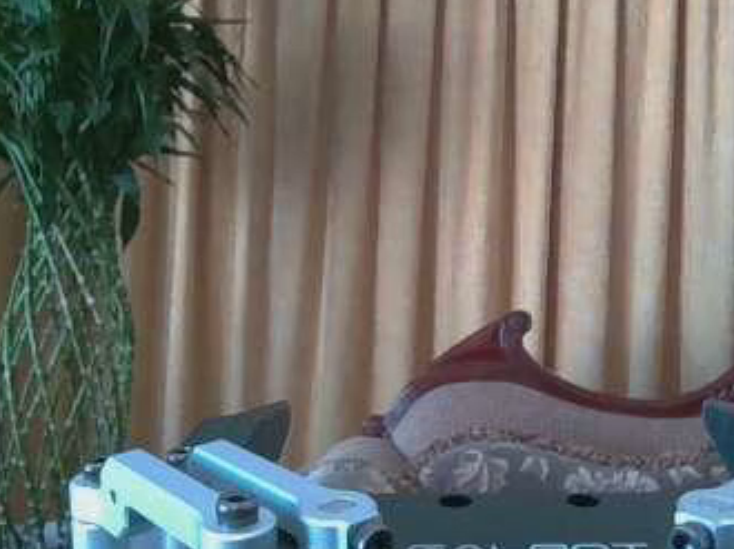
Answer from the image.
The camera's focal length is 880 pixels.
Point [112, 65] appears at a camera distance of 6 feet.
Point [592, 136] appears at a camera distance of 8 feet.
Point [659, 63] appears at a camera distance of 8 feet.
Point [81, 110] appears at a camera distance of 6 feet.
Point [454, 474] appears at a camera distance of 6 feet.
